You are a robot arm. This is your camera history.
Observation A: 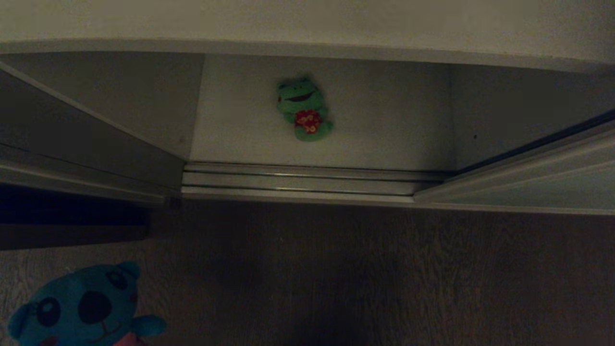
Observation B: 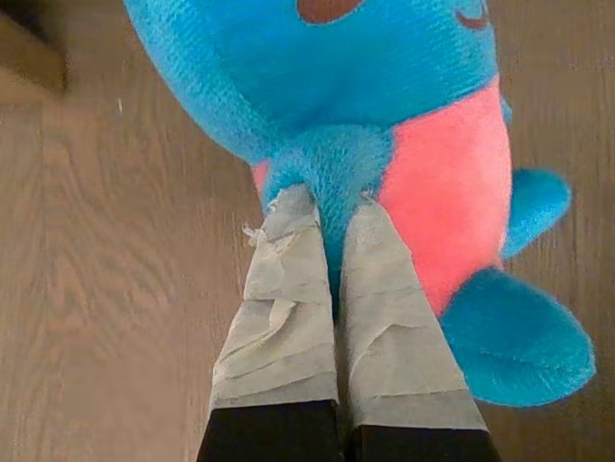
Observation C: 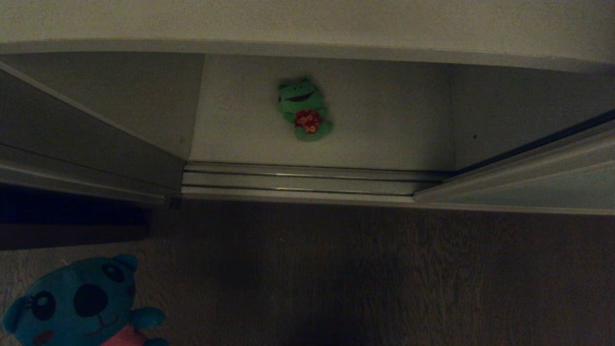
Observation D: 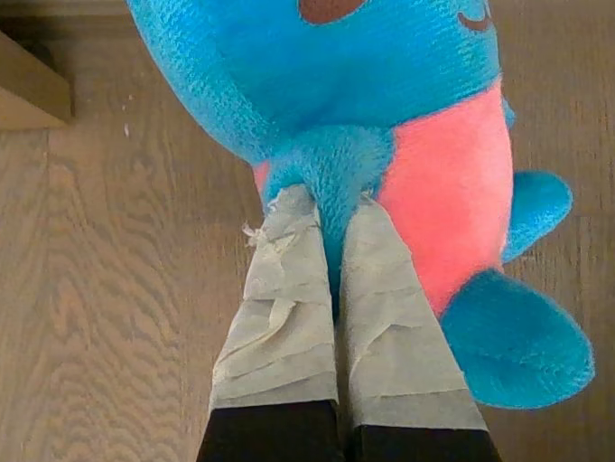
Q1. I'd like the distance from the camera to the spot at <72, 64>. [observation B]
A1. Somewhere near 553 millimeters.

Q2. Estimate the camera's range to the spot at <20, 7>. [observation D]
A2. 504 millimeters or so.

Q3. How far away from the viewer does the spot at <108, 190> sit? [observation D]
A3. The camera is 559 millimeters from the spot at <108, 190>.

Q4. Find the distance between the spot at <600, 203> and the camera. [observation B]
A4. Its depth is about 590 millimeters.

